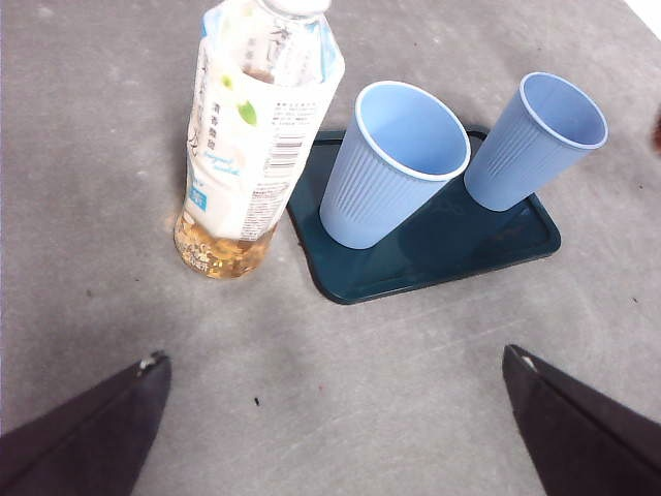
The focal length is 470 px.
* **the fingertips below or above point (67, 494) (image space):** above
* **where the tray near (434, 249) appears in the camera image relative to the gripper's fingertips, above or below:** above
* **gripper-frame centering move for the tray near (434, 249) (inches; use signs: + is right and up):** (+3, -3)
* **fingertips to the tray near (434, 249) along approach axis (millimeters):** 290
